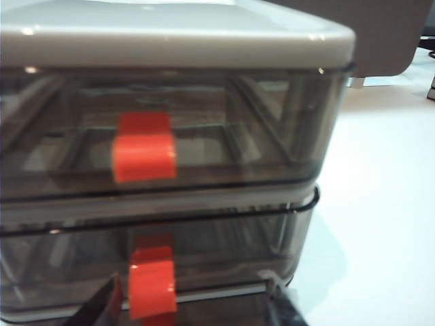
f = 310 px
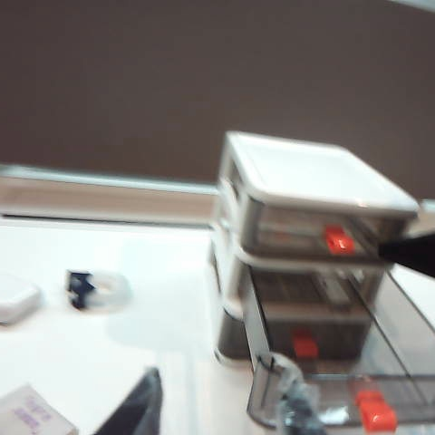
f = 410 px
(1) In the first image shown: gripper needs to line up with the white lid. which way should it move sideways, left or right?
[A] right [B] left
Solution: [B]
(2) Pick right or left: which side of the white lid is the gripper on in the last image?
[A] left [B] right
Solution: [A]
